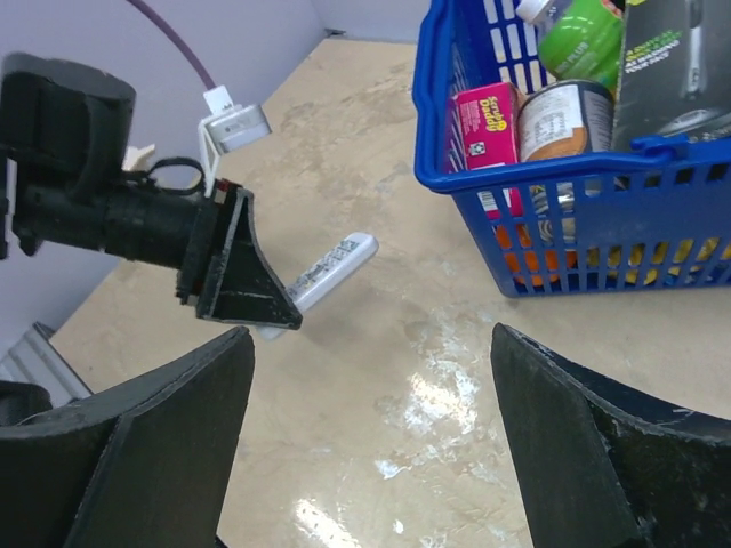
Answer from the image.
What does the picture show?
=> A black robotic arm is at a long white object on a shiny beige surface, beside a blue basket filled with assorted items.
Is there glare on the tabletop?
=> Yes, bright light reflects off the shiny surface near the bottom of the photo.
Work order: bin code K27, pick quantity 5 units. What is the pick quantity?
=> The pick quantity is 5 units.
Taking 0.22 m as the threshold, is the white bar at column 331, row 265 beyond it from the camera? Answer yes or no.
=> Yes.
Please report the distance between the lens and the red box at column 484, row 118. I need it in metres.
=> About 0.35 m.
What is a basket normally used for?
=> It is normally used for holding and carrying items.
